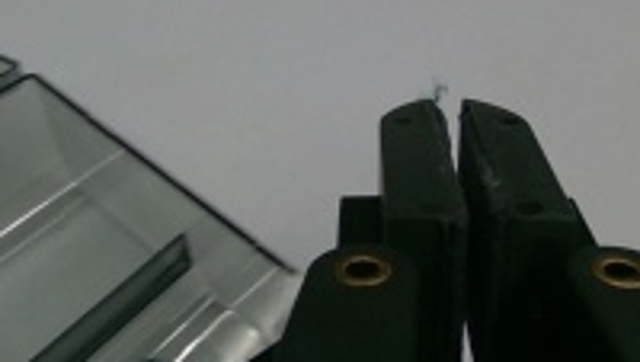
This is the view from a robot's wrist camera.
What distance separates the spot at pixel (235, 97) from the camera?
0.262 metres

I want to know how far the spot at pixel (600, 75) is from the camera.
0.276 metres

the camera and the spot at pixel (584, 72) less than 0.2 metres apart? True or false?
false

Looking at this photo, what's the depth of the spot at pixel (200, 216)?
0.177 metres

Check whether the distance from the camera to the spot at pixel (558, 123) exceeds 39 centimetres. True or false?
false

